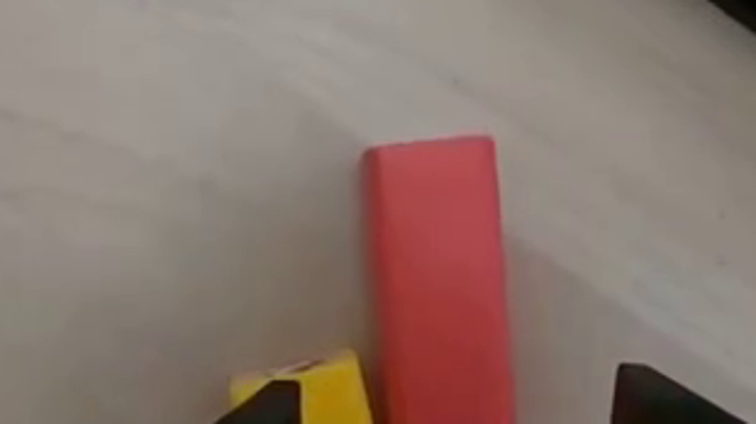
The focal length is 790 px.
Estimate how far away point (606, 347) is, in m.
0.159
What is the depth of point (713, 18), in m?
0.157
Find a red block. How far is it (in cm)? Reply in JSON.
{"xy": [435, 215], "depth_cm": 14.1}
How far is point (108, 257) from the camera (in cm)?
15.2
